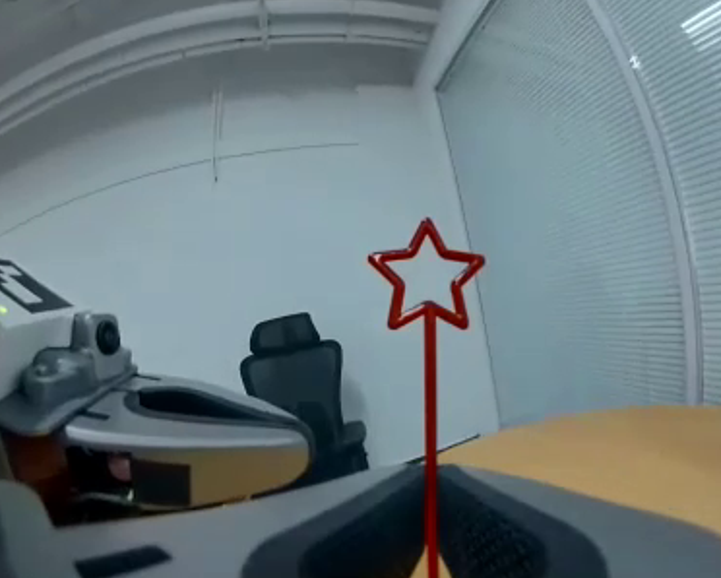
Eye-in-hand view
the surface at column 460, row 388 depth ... 163 cm
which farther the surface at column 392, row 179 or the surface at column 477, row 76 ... The surface at column 392, row 179
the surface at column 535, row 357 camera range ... 113 cm
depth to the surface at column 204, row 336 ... 163 cm
